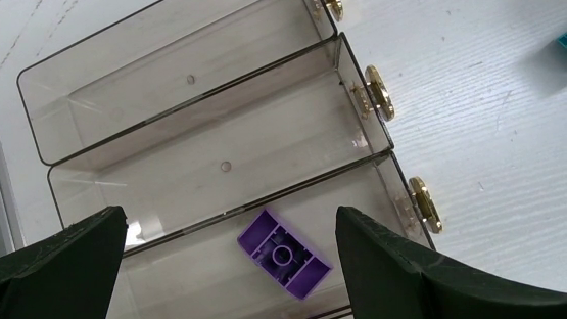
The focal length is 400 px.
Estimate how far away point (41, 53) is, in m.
0.365
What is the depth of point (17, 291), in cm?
8.0
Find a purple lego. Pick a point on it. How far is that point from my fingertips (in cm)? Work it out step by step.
Where the fingertips would meet: at (227, 214), depth ~ 14.9 cm
Purple lego: at (273, 246), depth ~ 27.5 cm
Ahead = object depth - fingertip depth = 27.5 - 14.9 = 12.6 cm
Right of the fingertips ~ 2.7 cm
Down from the fingertips ~ 3.6 cm
Total distance = sqrt(ahead**2 + right**2 + down**2) = sqrt(12.6**2 + 2.7**2 + 3.6**2) = 13.4 cm
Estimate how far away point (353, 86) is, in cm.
27.1
